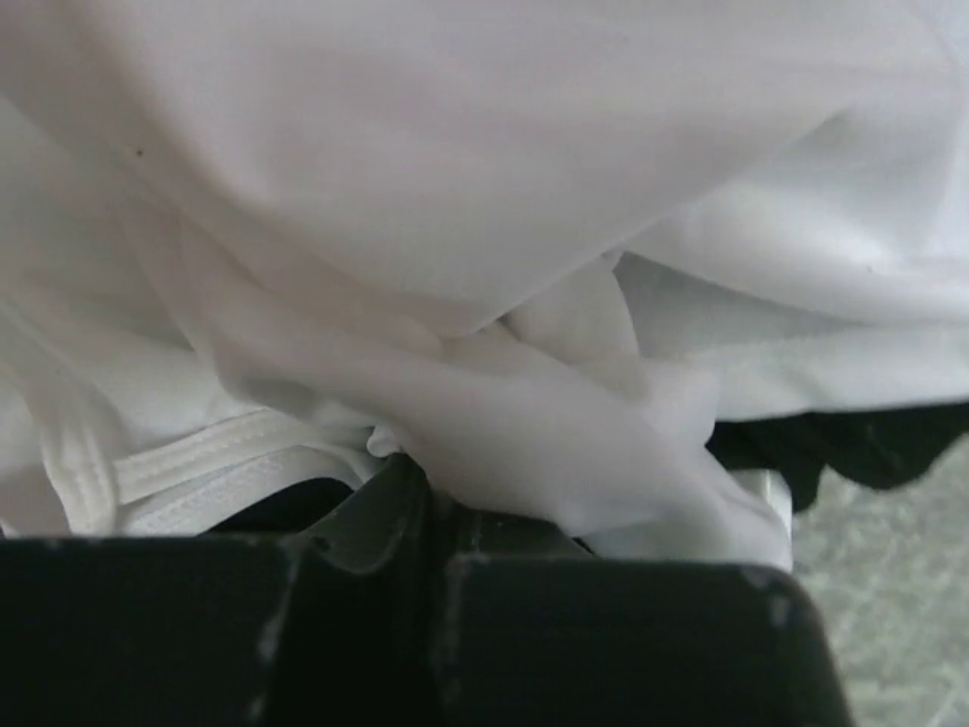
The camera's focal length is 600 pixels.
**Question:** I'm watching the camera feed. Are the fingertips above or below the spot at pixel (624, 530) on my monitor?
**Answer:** above

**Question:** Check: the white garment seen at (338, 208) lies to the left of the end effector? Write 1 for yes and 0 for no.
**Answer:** 1

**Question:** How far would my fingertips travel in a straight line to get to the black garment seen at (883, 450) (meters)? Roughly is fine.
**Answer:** 0.11 meters

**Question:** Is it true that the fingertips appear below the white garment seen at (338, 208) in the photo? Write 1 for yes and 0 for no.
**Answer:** 1

